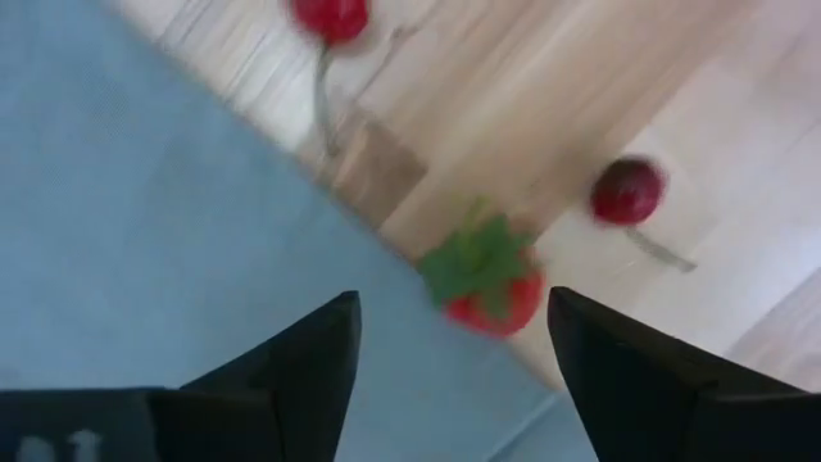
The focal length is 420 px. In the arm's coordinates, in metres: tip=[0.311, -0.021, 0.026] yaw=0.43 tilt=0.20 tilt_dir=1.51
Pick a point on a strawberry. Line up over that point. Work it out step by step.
Strawberry: pixel (485, 285)
Where the gripper would land: (436, 275)
Gap right in the picture ≈ 0.015 m
Gap up in the picture ≈ -0.001 m
Picture right, in the arm's axes = (cos(yaw), sin(yaw)) = (cos(0.43), sin(0.43)) = (0.909, 0.417)
Picture up, in the arm's axes = (-sin(yaw), cos(yaw)) = (-0.417, 0.909)
Move = gap right × picture right + gap up × picture up = 0.015 × (0.909, 0.417) + (-0.001) × (-0.417, 0.909) = (0.014, 0.005) m
Goal = tip + move = (0.311, -0.021) + (0.014, 0.005) = (0.325, -0.016) m
Distance to move = √(0.014² + 0.005²) = 0.015 m
Lined up already (within 0.02 m)? 0.015 < 0.02, so yes
